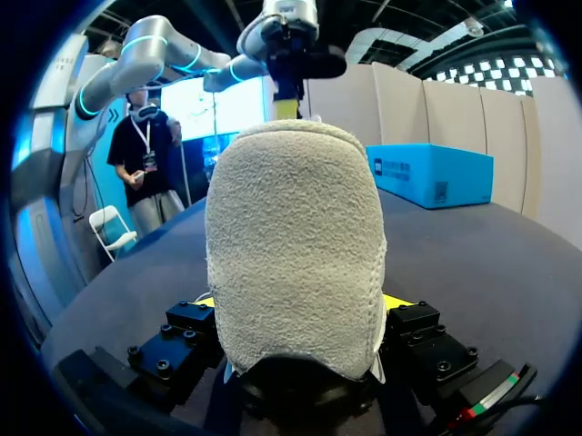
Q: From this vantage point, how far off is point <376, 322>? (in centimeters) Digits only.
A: 6.2
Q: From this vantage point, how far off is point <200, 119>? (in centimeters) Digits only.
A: 140.8
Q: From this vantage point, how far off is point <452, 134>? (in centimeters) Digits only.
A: 152.7
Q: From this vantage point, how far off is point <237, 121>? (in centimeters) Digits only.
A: 156.9
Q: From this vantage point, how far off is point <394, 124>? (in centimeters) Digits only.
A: 157.8
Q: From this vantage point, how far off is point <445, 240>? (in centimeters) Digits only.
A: 22.3
